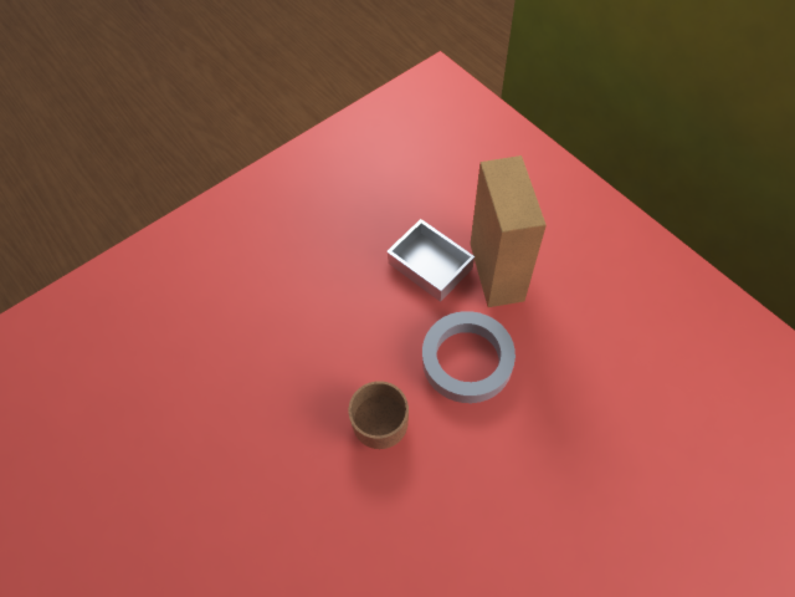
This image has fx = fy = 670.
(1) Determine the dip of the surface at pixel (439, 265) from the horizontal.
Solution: Approx. 0 deg.
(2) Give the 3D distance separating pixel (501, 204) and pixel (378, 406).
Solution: Approx. 26.8 cm.
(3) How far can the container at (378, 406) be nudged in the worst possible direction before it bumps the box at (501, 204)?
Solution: Approx. 16.6 cm.
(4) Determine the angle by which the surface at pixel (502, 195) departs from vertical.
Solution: Approx. 90 deg.
